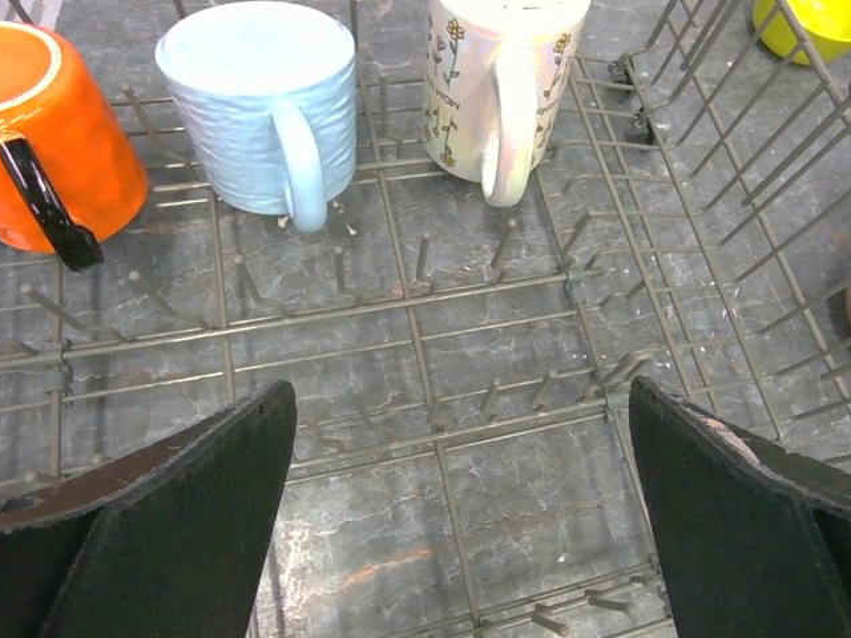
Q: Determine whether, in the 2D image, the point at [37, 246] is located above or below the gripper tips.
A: above
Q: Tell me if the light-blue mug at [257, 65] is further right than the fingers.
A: nope
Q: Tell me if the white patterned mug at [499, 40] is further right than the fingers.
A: yep
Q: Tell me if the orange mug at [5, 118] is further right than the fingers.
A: nope
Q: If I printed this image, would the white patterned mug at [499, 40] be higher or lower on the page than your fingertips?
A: higher
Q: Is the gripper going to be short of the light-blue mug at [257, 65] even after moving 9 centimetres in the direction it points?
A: yep
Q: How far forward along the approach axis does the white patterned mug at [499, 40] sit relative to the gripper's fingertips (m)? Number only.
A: 0.212
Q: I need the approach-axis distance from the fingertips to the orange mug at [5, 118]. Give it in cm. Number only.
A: 15.1
